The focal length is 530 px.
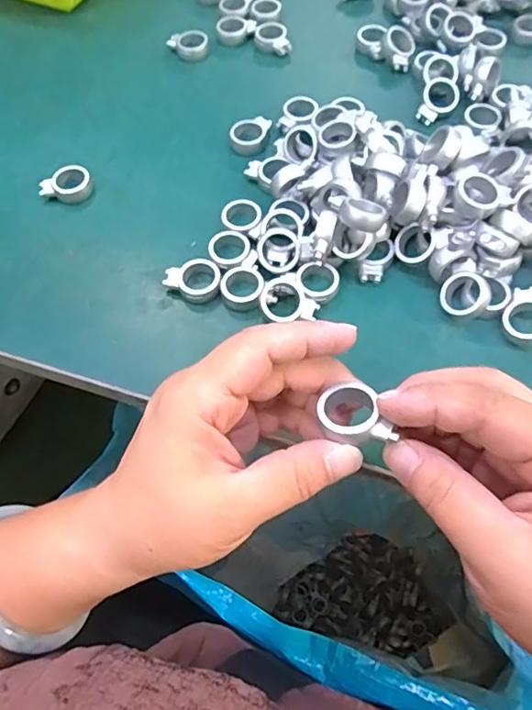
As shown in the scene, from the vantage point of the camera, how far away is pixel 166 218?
13.84 inches

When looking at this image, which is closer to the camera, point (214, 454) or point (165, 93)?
point (214, 454)

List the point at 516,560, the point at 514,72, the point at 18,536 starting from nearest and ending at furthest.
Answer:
the point at 516,560 → the point at 18,536 → the point at 514,72

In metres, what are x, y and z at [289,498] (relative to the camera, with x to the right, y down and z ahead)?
(0.009, 0.055, 0.202)

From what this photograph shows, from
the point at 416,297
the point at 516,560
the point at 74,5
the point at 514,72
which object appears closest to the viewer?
the point at 516,560

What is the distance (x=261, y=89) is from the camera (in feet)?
1.353

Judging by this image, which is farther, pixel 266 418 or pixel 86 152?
pixel 86 152

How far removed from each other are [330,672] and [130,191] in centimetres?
33.2

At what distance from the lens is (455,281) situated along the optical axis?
308 millimetres

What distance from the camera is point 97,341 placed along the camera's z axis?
31.2 centimetres

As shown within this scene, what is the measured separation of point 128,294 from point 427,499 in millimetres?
213

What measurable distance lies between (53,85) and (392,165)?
0.281 m

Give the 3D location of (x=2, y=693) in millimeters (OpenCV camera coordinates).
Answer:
(-93, 120, 189)

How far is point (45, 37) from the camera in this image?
45.1 cm

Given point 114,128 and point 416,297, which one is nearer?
point 416,297

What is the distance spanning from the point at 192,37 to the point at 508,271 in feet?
1.014

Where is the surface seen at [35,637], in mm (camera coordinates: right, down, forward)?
(-98, 120, 226)

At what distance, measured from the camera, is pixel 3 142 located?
1.275 ft

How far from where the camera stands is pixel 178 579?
349 mm

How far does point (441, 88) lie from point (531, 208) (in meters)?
0.127

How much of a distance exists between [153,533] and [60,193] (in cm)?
25.4

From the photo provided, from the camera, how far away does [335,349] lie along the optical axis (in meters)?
0.212

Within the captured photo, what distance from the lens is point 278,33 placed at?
16.83 inches
